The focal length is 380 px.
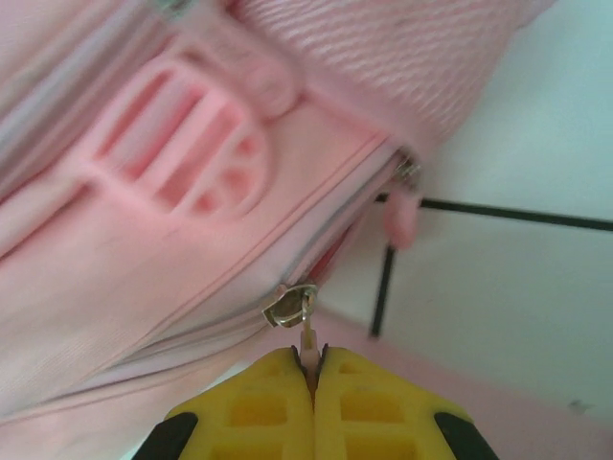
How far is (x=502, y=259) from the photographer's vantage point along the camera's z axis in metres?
0.13

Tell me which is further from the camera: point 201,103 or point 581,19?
point 581,19

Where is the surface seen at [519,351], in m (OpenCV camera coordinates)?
(0.069, 0.038, 0.121)

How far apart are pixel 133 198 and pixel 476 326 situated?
0.11 m

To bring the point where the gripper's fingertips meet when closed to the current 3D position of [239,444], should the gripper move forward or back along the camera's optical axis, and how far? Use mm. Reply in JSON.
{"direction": "back", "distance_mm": 35}

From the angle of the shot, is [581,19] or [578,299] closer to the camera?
[578,299]

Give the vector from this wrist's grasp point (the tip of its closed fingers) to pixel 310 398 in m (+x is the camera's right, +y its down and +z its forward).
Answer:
(-0.001, -0.005, -0.025)

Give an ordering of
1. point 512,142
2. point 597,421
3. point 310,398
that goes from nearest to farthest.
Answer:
point 310,398
point 597,421
point 512,142

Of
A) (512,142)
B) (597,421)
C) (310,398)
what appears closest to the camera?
(310,398)

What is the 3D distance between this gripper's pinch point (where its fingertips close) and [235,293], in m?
0.03

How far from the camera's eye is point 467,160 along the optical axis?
0.471 feet

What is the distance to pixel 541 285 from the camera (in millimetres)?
125

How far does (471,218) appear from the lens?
137 mm

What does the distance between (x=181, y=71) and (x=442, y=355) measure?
114mm

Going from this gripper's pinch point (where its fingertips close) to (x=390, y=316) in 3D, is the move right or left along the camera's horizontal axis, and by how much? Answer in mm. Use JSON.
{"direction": "right", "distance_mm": 28}

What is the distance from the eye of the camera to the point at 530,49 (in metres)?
0.15

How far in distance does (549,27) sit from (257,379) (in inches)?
6.83

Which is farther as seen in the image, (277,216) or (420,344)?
(420,344)

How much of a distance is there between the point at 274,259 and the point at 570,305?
10.0 centimetres

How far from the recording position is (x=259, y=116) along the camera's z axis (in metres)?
0.08

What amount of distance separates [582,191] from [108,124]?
0.15 m

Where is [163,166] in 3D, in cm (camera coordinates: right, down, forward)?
(-3.0, -1.4, 8.0)

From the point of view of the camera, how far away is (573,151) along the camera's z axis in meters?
0.13

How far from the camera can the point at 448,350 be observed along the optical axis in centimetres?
12.6

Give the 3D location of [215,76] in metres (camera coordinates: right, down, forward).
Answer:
(-0.018, -0.032, 0.077)

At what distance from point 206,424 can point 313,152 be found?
0.06 m

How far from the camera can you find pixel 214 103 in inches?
3.06
